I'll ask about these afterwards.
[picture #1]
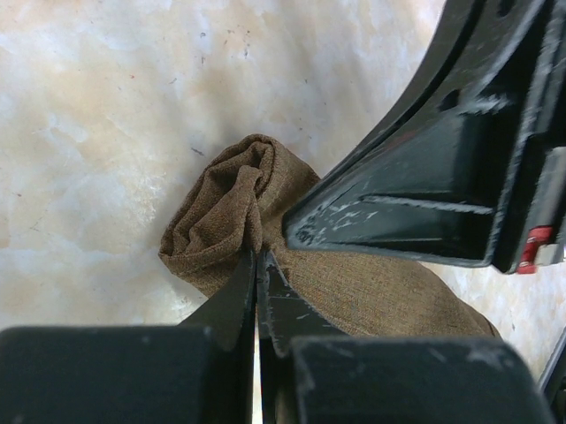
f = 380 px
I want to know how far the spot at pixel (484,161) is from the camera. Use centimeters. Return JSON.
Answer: {"estimate_cm": 14.8}
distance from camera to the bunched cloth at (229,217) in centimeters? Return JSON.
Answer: {"estimate_cm": 14.6}
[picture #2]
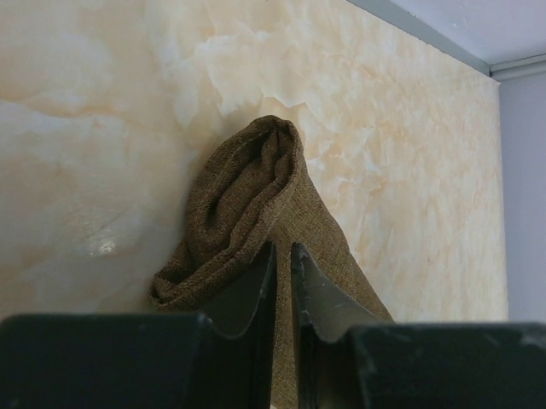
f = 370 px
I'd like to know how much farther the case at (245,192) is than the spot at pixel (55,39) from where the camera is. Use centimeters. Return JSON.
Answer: {"estimate_cm": 3.4}
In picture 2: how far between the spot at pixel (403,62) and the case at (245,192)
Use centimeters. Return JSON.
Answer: {"estimate_cm": 22.8}
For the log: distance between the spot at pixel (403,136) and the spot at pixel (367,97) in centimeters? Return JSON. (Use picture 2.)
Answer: {"estimate_cm": 6.6}
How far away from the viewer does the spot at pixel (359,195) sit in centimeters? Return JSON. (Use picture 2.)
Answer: {"estimate_cm": 23.9}
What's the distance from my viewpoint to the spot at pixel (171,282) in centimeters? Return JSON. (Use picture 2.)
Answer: {"estimate_cm": 12.6}
